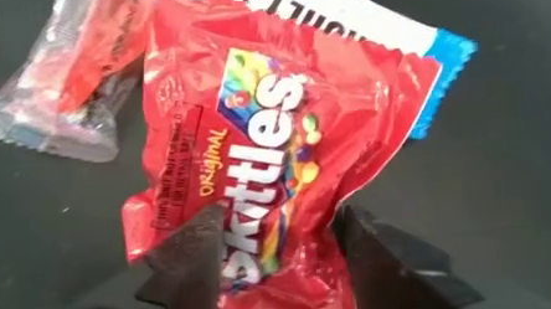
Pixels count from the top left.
Do you know how far the fingertips are from the blue-and-white packet seen at x=344, y=16?
A: 5.8 cm
B: 4.0 cm
C: 8.4 cm
D: 2.8 cm
Answer: A
